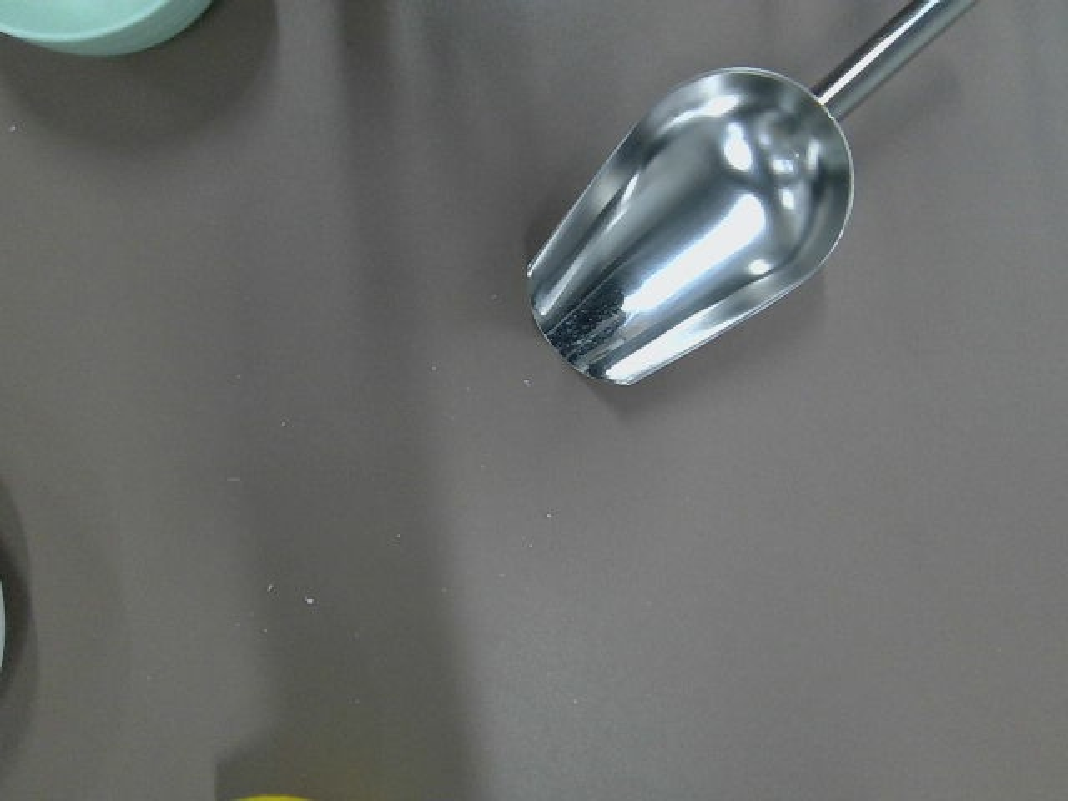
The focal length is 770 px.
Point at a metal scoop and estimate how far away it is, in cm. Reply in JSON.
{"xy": [701, 224], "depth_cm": 33.5}
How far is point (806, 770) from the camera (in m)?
0.355
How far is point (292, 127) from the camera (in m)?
0.359
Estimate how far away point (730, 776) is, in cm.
35.5
